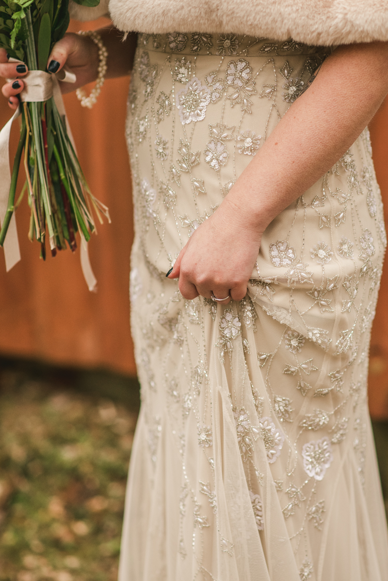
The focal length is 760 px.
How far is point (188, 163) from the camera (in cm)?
68.6
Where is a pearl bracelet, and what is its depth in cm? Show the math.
Position in the image: (101, 70)
Edge pixels: (90, 108), (98, 32)
Span in pixels = sqrt((98 - 90)^2 + (108 - 32)^2) = 76 px
Actual span ≈ 7.8 cm
Depth = focal length * actual span / span in pixels = 760 * 7.8 / 76 = 78.0 cm
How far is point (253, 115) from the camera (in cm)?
66.0
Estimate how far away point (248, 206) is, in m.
0.634
